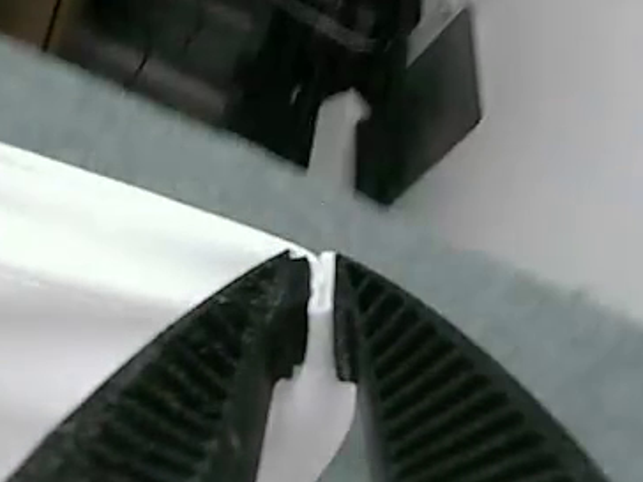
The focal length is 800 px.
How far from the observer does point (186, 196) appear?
16.56 inches

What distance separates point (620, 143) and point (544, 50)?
237 mm

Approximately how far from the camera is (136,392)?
103 mm

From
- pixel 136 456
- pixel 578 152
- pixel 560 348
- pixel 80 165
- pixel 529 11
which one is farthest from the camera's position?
pixel 529 11

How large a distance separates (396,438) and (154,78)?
4.369 ft

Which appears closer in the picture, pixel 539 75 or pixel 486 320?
pixel 486 320

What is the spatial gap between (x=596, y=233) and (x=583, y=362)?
1.052 ft

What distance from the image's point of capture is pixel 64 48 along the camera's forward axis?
4.270 ft

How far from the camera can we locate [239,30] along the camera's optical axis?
150.2cm

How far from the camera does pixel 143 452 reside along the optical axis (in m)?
0.094

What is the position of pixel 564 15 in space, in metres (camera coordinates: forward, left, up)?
(0.960, -0.297, 0.276)

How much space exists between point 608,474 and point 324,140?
3.084 feet

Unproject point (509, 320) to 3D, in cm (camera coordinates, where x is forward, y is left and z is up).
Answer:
(48.4, -11.3, -4.8)

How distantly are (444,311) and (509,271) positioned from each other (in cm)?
6.8

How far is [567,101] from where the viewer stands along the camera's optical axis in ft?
2.941

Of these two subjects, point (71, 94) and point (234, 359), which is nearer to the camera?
point (234, 359)

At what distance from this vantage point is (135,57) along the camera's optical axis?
136.7 centimetres

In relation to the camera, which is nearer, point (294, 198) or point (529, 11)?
point (294, 198)

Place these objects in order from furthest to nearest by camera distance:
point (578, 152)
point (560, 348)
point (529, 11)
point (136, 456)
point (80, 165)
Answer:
point (529, 11)
point (578, 152)
point (560, 348)
point (80, 165)
point (136, 456)

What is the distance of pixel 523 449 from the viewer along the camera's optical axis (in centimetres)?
9.3

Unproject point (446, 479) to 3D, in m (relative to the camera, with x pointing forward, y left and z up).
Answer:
(0.092, -0.014, -0.027)

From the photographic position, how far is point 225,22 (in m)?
1.500

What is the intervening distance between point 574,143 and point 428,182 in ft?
1.042
